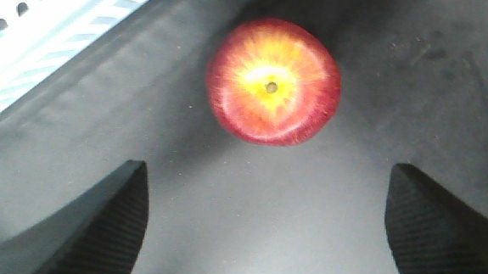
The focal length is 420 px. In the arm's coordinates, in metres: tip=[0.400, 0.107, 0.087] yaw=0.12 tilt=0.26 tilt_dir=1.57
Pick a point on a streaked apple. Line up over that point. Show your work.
Streaked apple: at (274, 80)
Spot straight below the gripper: (263, 118)
Offset right in the picture ≈ 0.006 m
Offset up in the picture ≈ 0.021 m
Picture right, in the arm's axes = (cos(yaw), sin(yaw)) = (cos(0.12), sin(0.12)) = (0.993, 0.120)
Picture up, in the arm's axes = (-sin(yaw), cos(yaw)) = (-0.120, 0.993)
Move = offset right · picture right + offset up · picture up = 0.006 · (0.993, 0.120) + 0.021 · (-0.120, 0.993) = (0.003, 0.022) m
Target = tip + move = (0.400, 0.107) + (0.003, 0.022) = (0.403, 0.129) m
Length of the move = √(0.003² + 0.022²) = 0.022 m
Lined up before the move (within 0.02 m)? 0.022 ≥ 0.02, so no
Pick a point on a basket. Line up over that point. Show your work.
Basket: at (53, 16)
Spot straight below the gripper: (263, 118)
Offset right in the picture ≈ -0.076 m
Offset up in the picture ≈ 0.050 m
Picture right, in the arm's axes = (cos(yaw), sin(yaw)) = (cos(0.12), sin(0.12)) = (0.993, 0.120)
Picture up, in the arm's axes = (-sin(yaw), cos(yaw)) = (-0.120, 0.993)
Move = offset right · picture right + offset up · picture up = -0.076 · (0.993, 0.120) + 0.050 · (-0.120, 0.993) = (-0.081, 0.041) m
Target = tip + move = (0.400, 0.107) + (-0.081, 0.041) = (0.319, 0.148) m
Length of the move = √((-0.081)² + 0.041²) = 0.091 m
Lined up before the move (within 0.02 m)? 0.091 ≥ 0.02, so no
